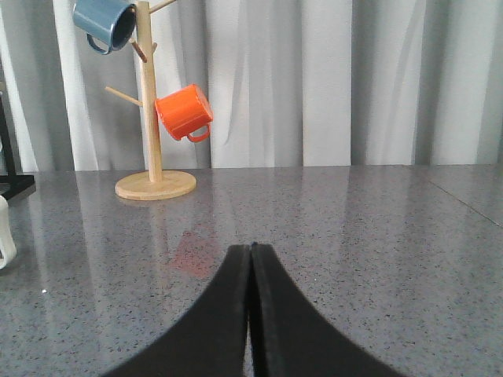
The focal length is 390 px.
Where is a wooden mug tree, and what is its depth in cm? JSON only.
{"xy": [150, 103], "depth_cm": 62.4}
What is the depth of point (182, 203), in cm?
58.6
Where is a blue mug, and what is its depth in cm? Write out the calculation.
Pixel: (106, 23)
Opposite edges: (78, 27), (134, 27)
Size in the image = 134 - 78 = 56 px
Physical size ≈ 8.1 cm
Depth = focal length · physical size / size in the image = 390 · 8.1 / 56 = 56.4 cm
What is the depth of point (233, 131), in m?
0.746
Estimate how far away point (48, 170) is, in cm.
78.2
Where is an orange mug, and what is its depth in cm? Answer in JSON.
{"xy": [185, 112], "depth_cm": 59.4}
